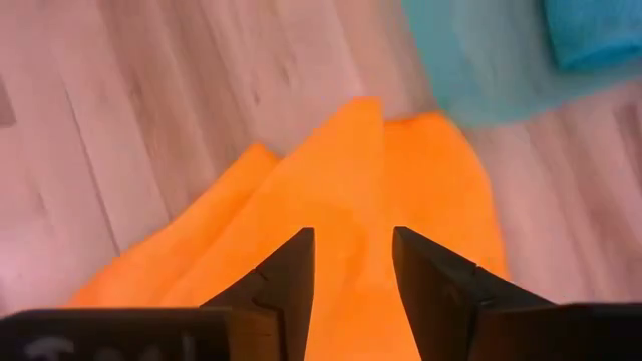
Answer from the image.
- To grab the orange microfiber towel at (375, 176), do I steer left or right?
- The orange microfiber towel at (375, 176)? right.
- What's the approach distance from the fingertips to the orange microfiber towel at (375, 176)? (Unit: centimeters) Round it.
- Something like 14 cm.
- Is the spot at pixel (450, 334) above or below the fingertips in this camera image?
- In the camera image, the spot at pixel (450, 334) is below the fingertips.
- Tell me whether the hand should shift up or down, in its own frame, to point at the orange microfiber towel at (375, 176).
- It's down.
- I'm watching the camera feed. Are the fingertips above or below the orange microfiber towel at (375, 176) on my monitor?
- The fingertips appear below the orange microfiber towel at (375, 176) in the image.
